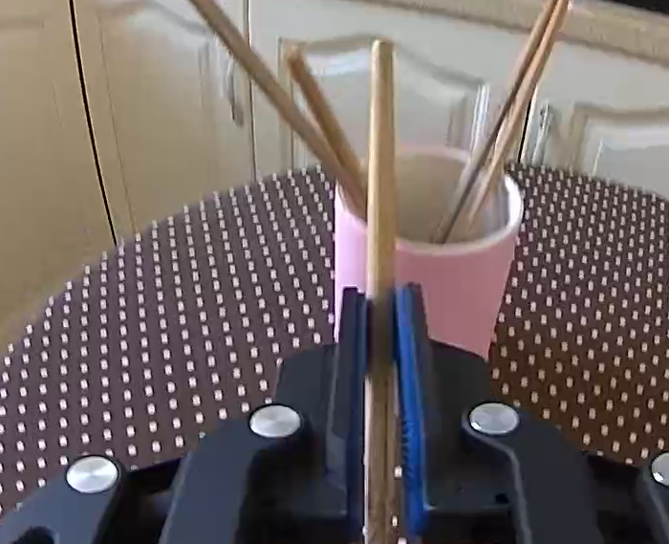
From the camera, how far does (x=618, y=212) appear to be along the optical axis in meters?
0.421

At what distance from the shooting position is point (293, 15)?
730 mm

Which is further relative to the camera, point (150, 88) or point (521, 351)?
point (150, 88)

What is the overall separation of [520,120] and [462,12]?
43.3 centimetres

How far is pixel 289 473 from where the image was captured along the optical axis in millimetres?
81

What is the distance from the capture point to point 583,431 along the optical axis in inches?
10.99

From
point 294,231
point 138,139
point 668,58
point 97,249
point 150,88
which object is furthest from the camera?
point 97,249

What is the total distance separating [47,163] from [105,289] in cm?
80.1

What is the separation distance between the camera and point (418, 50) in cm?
68.2

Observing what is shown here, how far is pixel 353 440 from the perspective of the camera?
86 mm

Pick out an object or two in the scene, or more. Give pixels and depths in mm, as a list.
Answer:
- round brown polka-dot table [197,359]: 317 mm
- pink cup [445,272]: 228 mm

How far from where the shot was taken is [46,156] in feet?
3.293

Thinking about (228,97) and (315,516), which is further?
(228,97)

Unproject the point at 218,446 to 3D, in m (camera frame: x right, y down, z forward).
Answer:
(-0.016, 0.025, 0.080)

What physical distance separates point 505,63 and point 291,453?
2.144ft

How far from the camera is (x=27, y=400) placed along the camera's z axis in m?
0.285

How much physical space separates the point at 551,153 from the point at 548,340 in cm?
42.1

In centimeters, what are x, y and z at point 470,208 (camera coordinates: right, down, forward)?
(6.3, -2.8, 26.6)
